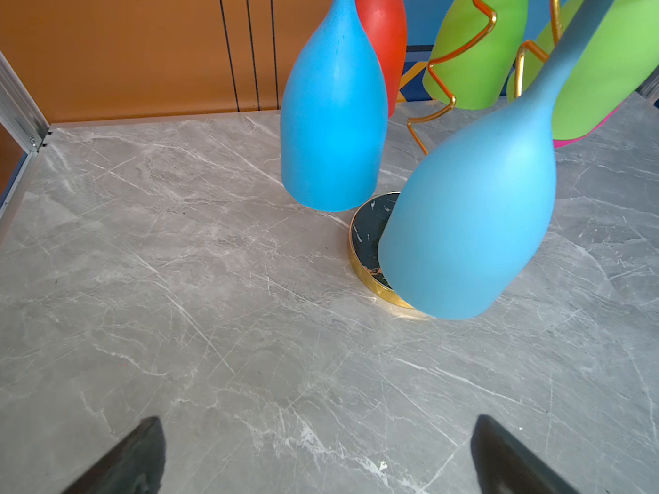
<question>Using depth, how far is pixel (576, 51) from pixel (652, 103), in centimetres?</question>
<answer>about 89.1 cm</answer>
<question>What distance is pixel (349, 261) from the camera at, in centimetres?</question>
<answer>about 39.1 cm</answer>
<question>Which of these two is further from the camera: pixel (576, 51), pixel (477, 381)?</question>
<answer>pixel (477, 381)</answer>
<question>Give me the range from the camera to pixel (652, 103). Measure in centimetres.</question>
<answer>about 72.2 cm</answer>
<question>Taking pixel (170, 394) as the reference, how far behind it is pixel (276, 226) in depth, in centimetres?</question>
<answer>about 12.3 cm</answer>
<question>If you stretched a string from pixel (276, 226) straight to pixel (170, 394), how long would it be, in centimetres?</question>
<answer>about 21.4 cm</answer>
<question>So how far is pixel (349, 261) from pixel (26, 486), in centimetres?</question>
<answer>about 35.0 cm</answer>
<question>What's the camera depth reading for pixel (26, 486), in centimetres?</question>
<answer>about 24.6 cm</answer>
